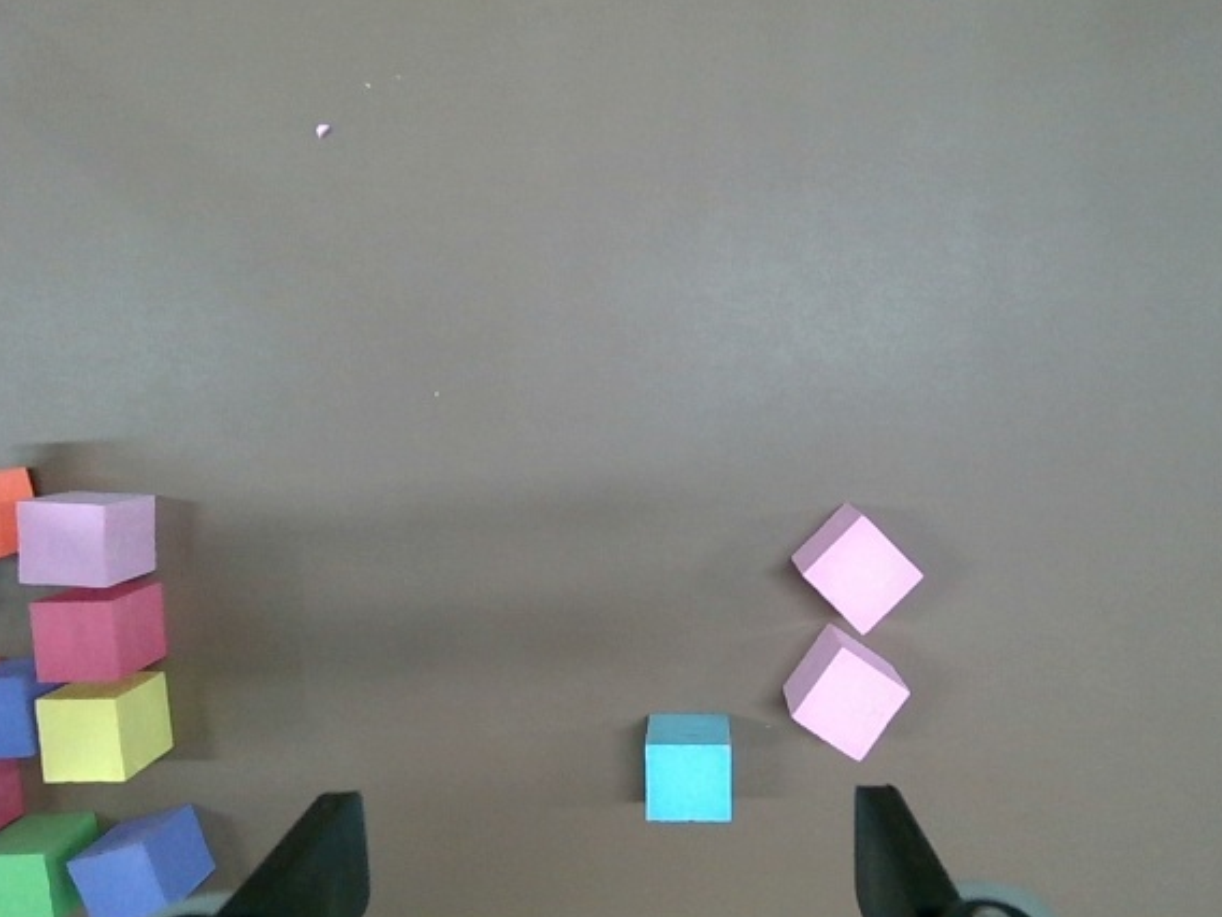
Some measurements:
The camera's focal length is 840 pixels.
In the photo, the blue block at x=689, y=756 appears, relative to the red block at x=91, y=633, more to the right.
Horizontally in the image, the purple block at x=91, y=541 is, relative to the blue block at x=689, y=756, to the left.
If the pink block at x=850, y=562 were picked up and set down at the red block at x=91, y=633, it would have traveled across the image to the left.
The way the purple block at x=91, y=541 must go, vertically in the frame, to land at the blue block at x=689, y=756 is down.
